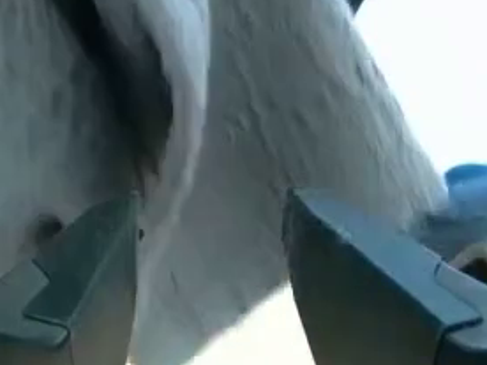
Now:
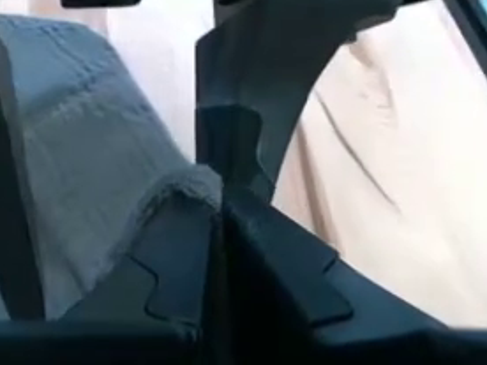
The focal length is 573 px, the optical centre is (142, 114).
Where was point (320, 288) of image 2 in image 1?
on the gripper
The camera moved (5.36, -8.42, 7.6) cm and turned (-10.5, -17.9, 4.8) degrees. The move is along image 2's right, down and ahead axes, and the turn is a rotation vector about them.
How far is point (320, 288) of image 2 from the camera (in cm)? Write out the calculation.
In image 1: it moves with the camera, so can't triangulate
Estimated depth ≈ 6.5 cm
